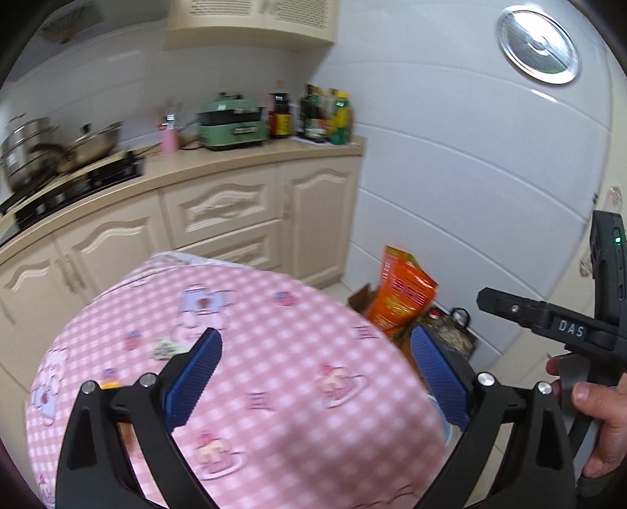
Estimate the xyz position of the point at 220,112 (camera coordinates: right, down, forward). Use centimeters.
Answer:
(-33.6, -52.5, 68.3)

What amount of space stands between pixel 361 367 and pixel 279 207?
2.413 ft

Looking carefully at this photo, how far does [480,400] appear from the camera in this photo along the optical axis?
0.06 metres

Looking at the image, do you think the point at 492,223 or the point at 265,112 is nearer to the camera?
the point at 492,223

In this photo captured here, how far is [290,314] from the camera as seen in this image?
316 millimetres

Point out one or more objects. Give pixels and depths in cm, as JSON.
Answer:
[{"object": "small crumpled greenish wrapper", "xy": [167, 347], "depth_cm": 25.0}, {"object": "worktop", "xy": [298, 392], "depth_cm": 22.9}]

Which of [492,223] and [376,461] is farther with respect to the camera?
[492,223]

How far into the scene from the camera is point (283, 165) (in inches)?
31.42

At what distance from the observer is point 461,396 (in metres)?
0.06

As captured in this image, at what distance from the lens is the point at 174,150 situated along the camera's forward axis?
846mm

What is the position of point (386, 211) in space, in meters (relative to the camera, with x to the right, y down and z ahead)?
(0.304, -0.219, 0.997)

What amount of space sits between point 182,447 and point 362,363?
22.2 cm

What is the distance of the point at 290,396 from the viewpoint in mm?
224

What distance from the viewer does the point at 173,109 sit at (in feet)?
2.75

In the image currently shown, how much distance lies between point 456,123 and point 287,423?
0.89 m

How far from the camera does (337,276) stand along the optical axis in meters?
1.38

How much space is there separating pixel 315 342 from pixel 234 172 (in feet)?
2.06
